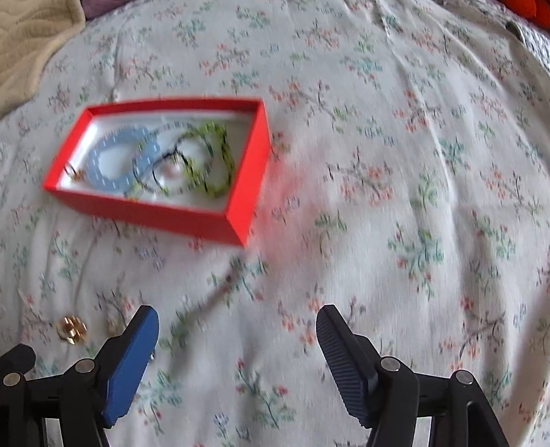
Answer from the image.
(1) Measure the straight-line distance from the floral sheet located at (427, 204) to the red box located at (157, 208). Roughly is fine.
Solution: 20 centimeters.
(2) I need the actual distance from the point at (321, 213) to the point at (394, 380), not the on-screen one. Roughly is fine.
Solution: 14 centimeters.
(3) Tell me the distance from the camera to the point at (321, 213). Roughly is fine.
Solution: 20 centimeters.
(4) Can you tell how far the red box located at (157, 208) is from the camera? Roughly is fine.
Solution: 16 centimeters.
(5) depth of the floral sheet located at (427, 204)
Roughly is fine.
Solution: 19 centimeters.
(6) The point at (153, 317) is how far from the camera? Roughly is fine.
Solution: 10 centimeters.
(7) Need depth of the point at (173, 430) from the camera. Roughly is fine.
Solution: 14 centimeters.
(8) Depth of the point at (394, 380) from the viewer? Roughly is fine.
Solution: 6 centimeters.
